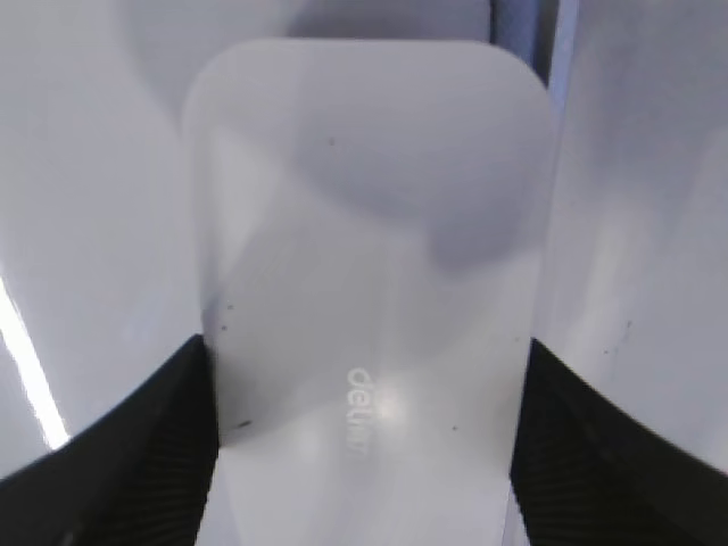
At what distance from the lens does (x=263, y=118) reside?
0.090 metres

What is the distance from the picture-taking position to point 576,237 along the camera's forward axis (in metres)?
0.156

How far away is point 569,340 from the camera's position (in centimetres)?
17.3

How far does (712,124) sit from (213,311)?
0.431 ft

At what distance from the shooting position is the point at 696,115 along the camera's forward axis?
143 mm

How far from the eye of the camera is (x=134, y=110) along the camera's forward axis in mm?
123

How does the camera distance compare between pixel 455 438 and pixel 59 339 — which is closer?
pixel 455 438

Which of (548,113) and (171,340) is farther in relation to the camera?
(171,340)

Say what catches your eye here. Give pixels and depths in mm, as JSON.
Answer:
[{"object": "eraser", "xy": [371, 296], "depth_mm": 99}]

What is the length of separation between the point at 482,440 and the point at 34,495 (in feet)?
0.250

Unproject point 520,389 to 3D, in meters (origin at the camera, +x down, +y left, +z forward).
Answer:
(0.025, -0.028, 0.102)

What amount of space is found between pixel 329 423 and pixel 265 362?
0.018 m

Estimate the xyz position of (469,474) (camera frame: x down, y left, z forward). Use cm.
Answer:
(4.5, -2.1, 11.4)

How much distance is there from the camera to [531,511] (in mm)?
100

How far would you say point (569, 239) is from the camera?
6.13 inches

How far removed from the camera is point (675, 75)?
137 millimetres

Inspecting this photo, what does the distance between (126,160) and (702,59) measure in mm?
138

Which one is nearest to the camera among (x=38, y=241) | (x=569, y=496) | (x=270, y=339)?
(x=569, y=496)
